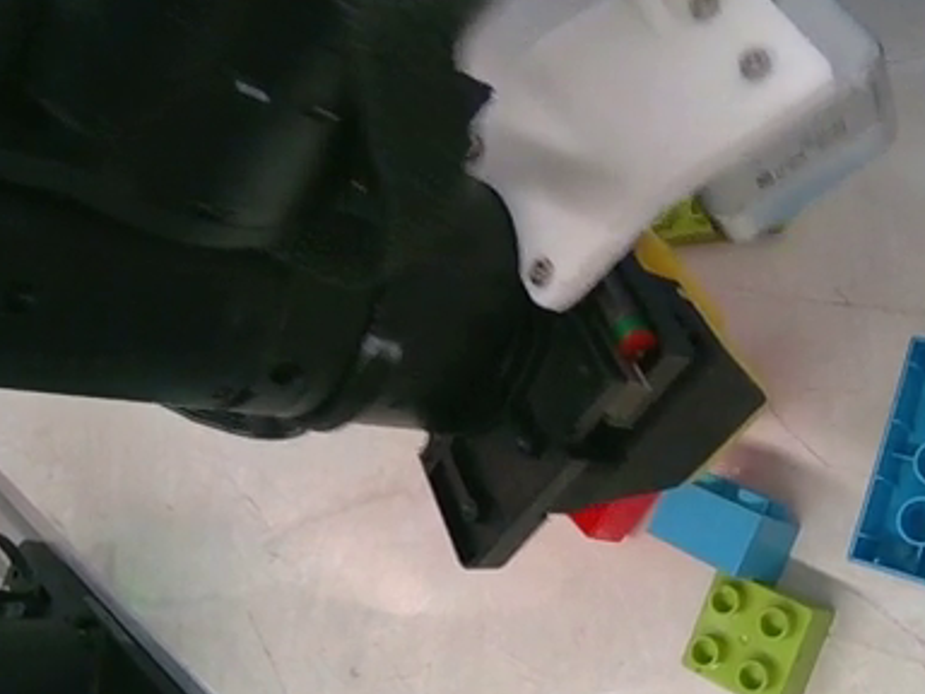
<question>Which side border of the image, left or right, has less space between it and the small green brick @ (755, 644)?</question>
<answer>right</answer>
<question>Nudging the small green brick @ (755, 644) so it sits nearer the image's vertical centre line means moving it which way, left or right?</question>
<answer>left</answer>
